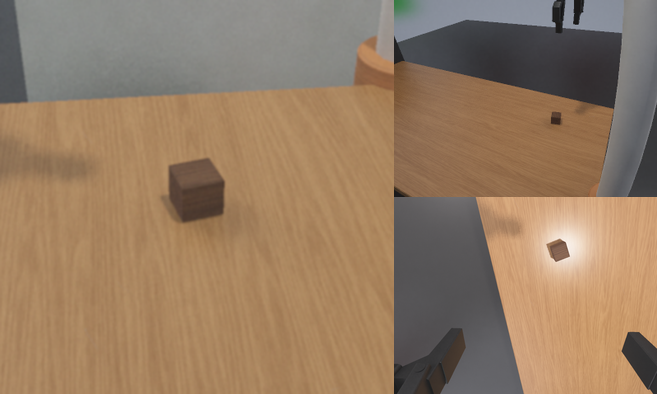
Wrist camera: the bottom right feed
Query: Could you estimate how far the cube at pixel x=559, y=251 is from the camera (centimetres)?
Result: 34.9
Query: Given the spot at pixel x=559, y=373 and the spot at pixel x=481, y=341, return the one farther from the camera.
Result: spot at pixel x=481, y=341
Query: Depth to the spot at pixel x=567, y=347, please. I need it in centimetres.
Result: 49.7
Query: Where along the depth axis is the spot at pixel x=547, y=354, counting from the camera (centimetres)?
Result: 50.9
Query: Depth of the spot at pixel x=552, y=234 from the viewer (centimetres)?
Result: 36.6
